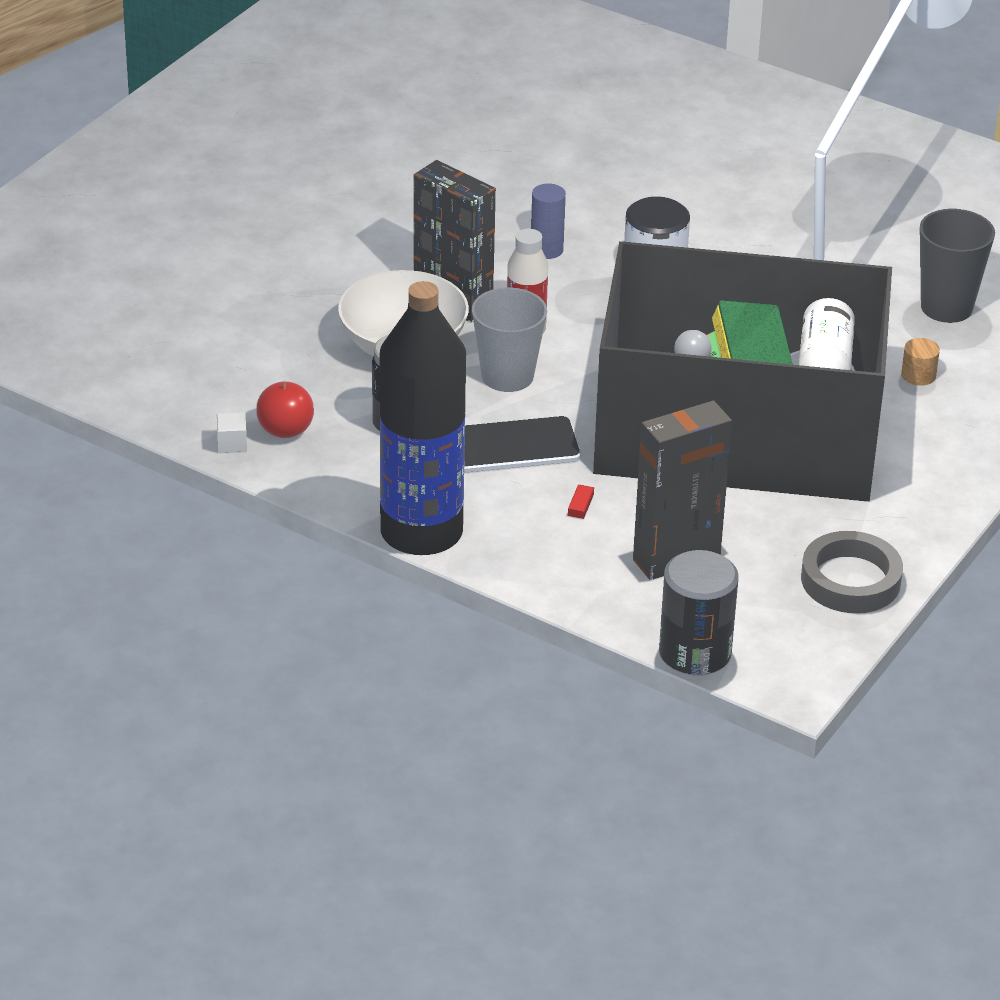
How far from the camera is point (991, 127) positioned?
5514mm

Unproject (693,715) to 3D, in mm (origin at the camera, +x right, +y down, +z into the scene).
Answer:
(267, 297, 4341)

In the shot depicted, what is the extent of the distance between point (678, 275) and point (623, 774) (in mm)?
985

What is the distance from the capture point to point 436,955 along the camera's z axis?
13.089 feet

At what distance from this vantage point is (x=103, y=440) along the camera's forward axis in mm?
3478

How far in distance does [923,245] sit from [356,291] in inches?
25.61

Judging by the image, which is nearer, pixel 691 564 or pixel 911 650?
pixel 691 564

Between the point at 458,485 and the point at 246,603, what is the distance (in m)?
1.271

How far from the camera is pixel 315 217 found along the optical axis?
3793 millimetres

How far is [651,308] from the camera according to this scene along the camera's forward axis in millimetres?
3516

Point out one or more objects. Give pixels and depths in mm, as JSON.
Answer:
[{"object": "bottle", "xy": [422, 428], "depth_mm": 3206}, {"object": "sponge", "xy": [751, 332], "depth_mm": 3397}]

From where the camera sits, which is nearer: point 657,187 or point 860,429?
point 860,429

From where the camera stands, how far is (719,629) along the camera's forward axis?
10.304 ft

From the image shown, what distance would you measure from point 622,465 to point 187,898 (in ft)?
3.288

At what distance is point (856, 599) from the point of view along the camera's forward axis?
127.75 inches

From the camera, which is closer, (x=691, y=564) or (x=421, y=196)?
(x=691, y=564)

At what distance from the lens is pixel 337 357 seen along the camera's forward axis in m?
3.578

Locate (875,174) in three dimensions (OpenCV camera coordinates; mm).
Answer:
(464, -402, 3891)
